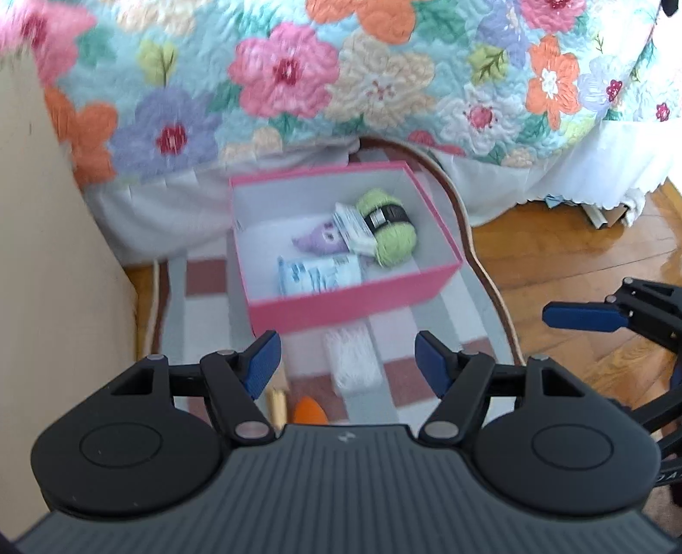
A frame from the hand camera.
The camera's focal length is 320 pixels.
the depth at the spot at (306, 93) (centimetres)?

Relative to the camera, the spot at (306, 93) sits at a depth of 40.3 centimetres.

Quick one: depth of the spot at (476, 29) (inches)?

From the lens, the spot at (476, 29) is about 11.5 inches away.

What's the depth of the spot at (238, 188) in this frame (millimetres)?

The depth of the spot at (238, 188) is 440 millimetres.

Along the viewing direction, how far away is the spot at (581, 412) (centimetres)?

The spot at (581, 412) appears at a camera distance of 5.2 centimetres.

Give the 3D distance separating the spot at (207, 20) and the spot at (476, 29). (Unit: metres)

The straight-line distance between the spot at (207, 20) and the spot at (476, 29) is 0.346 metres.

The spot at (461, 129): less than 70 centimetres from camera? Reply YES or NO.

YES.

